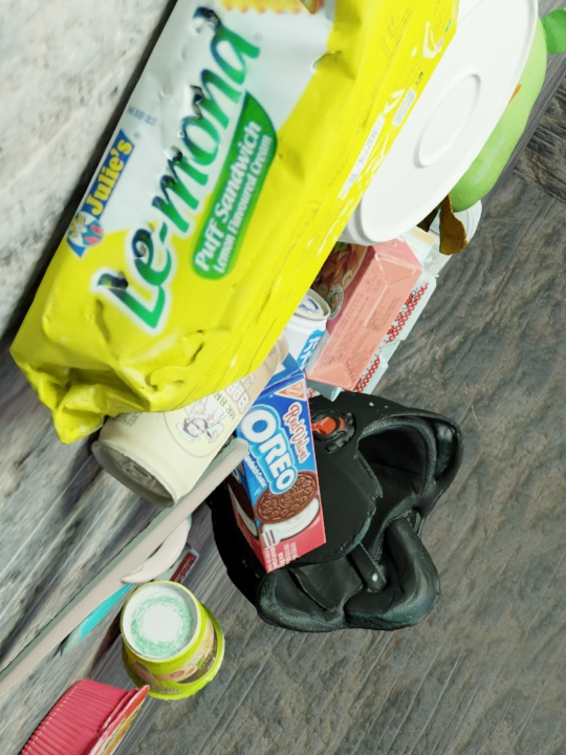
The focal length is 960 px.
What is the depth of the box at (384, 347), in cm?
101.5
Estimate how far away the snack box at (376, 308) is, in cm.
85.6
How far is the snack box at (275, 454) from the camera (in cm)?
68.3
